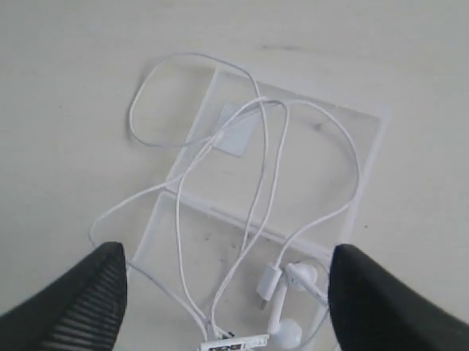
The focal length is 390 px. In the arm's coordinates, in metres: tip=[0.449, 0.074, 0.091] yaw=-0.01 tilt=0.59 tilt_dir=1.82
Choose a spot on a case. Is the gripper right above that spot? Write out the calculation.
Case: at (324, 146)
Going straight down, the gripper lands at: (254, 257)
Offset right in the image ~ 0.042 m
Offset up in the image ~ 0.067 m
Image right, in the arm's axes = (cos(yaw), sin(yaw)) = (cos(-0.01), sin(-0.01)) = (1.000, -0.010)
Image up, in the arm's axes = (-sin(yaw), cos(yaw)) = (0.010, 1.000)
Move = offset right * image right + offset up * image up = 0.042 * (1.000, -0.010) + 0.067 * (0.010, 1.000) = (0.043, 0.067) m
New position = tip + move = (0.449, 0.074) + (0.043, 0.067) = (0.492, 0.141) m
Length of the move = sqrt(0.043**2 + 0.067**2) = 0.080 m
Lined up (within 0.02 m)? 0.080 >= 0.02, so no
